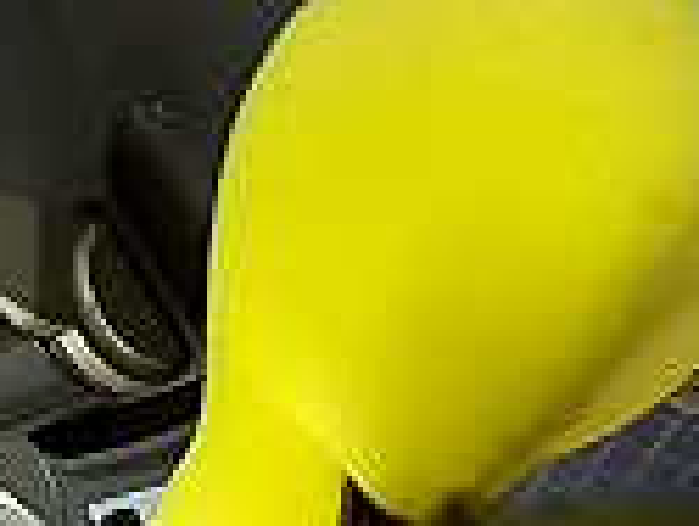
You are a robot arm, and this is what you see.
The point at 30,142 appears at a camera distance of 14.9 inches.
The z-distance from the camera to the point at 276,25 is 11.3 inches.
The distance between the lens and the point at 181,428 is 14.6 inches.
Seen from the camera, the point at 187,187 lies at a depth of 12.9 inches.
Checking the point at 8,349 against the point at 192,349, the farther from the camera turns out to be the point at 192,349.
